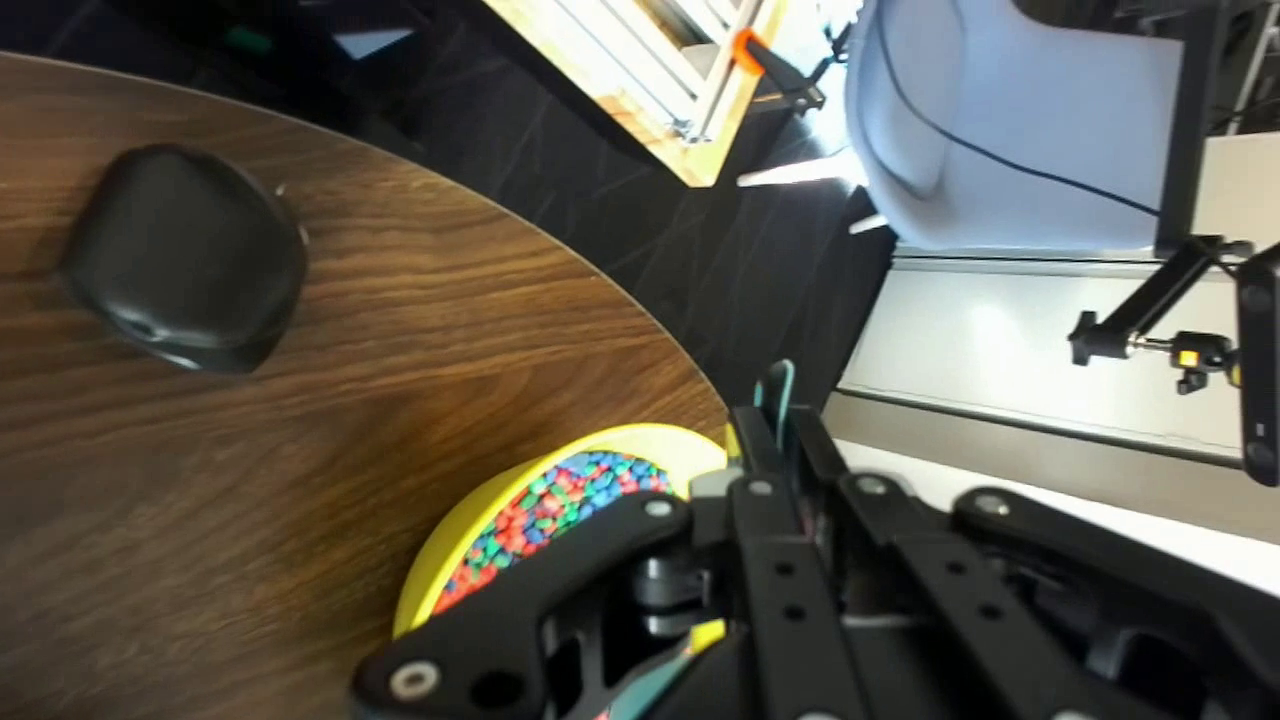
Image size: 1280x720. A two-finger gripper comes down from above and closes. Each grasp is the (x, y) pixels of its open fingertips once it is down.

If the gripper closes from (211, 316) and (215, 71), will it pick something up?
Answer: No

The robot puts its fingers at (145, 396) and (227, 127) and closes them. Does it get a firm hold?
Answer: Yes

